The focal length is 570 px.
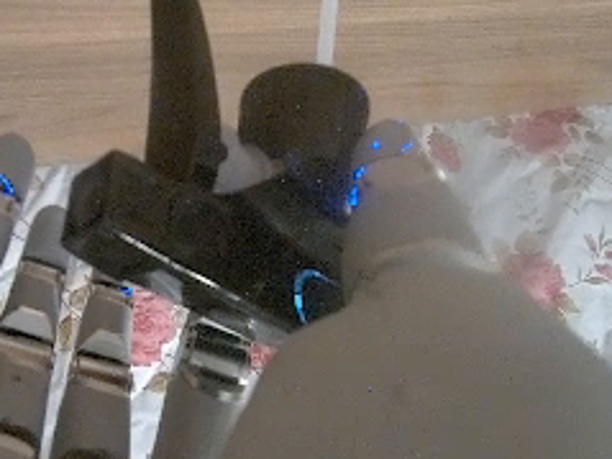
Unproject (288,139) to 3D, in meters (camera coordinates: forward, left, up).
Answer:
(0.143, 0.006, 0.019)

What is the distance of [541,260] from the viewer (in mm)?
628

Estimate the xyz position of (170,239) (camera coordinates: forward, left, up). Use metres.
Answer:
(0.124, 0.030, -0.002)

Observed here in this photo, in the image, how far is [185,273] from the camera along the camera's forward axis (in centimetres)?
12.8

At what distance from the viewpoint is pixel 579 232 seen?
652 millimetres

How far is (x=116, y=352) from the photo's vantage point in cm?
13.7

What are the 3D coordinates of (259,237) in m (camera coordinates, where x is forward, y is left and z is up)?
(0.135, 0.011, -0.002)

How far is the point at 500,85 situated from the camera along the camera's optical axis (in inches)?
24.25

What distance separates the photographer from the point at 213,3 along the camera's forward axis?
0.368 m

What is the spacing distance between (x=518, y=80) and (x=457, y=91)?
5.9 cm

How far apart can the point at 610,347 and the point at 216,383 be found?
569 millimetres

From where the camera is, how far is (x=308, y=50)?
0.448 meters

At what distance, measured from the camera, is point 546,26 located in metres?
0.533

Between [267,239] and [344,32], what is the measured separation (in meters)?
0.335

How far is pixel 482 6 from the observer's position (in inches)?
18.58
